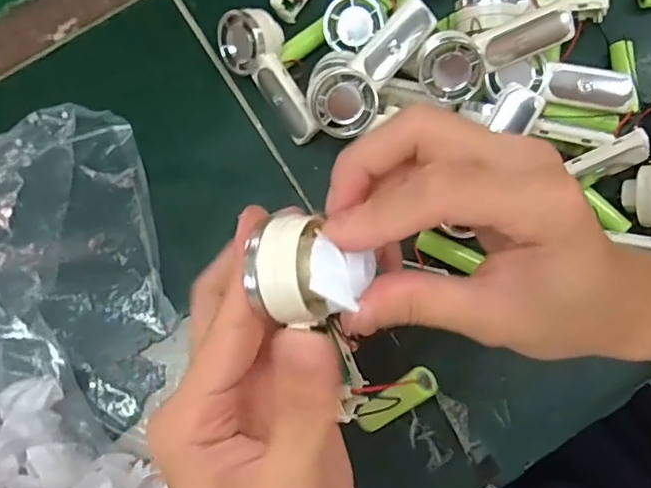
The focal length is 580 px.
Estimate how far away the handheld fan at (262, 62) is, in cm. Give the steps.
Edges: (245, 8), (298, 145)
Actual size ~ 9.5 cm
Size in the image = sqrt((298 - 245)**2 + (145 - 8)**2) = 147 px
Distance = focal length * actual size / size in the image = 580 * 9.5 / 147 = 37.5 cm
